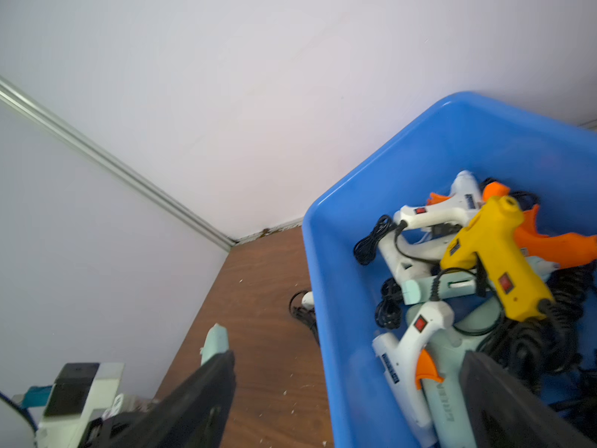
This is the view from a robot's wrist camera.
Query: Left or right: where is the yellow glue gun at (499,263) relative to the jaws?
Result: The yellow glue gun at (499,263)? right.
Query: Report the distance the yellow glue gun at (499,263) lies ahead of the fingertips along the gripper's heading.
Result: The yellow glue gun at (499,263): 12.4cm.
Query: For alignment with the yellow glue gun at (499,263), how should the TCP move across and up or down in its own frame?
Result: The gripper should go 14.2cm to the right and 4.1cm down.
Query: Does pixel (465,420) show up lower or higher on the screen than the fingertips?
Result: Pixel (465,420) is lower in the image.
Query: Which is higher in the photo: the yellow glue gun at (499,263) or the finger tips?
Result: In the photo, the yellow glue gun at (499,263) appears higher than the finger tips.
